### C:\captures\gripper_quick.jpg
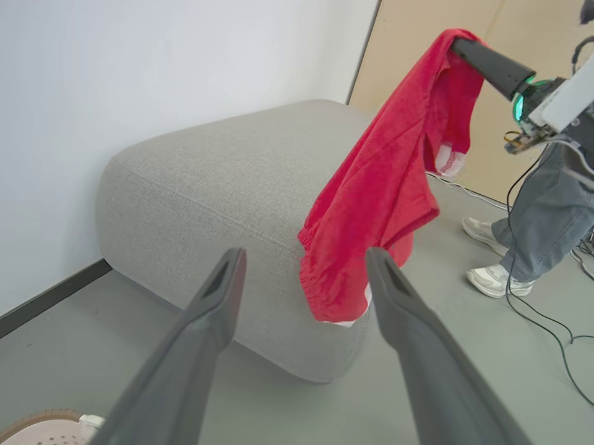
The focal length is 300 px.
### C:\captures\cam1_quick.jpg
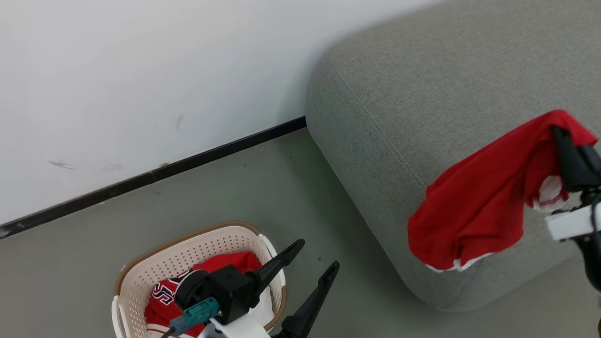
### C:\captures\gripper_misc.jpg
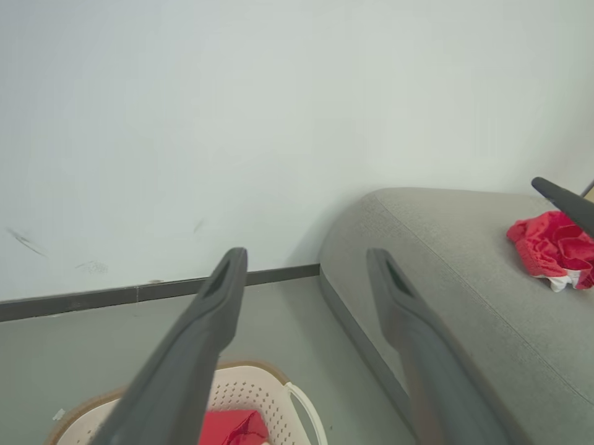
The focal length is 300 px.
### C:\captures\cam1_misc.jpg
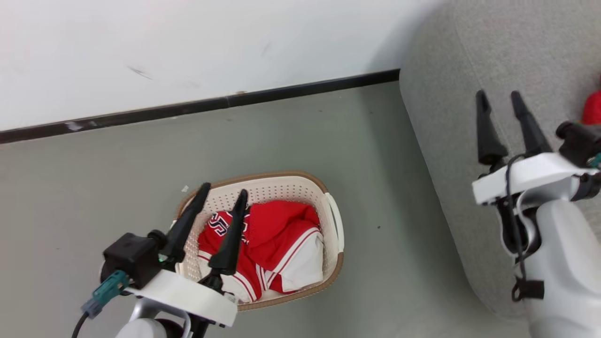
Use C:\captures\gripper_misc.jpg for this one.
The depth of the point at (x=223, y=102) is 43.3 centimeters.
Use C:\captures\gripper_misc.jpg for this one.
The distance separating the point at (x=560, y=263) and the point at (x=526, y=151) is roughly 61.6 centimeters.
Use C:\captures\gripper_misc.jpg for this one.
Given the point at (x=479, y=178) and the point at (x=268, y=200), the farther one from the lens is the point at (x=479, y=178).
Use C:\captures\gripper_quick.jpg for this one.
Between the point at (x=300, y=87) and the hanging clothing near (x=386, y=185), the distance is 99.3 centimeters.
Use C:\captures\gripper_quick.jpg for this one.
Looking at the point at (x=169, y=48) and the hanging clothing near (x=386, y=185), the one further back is the point at (x=169, y=48).
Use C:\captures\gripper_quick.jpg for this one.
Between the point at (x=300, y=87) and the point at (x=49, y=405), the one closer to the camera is the point at (x=49, y=405).
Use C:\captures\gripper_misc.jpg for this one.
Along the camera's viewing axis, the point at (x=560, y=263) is 45.3 centimeters out.
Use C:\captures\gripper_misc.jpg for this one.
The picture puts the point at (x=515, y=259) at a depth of 49.9 centimeters.
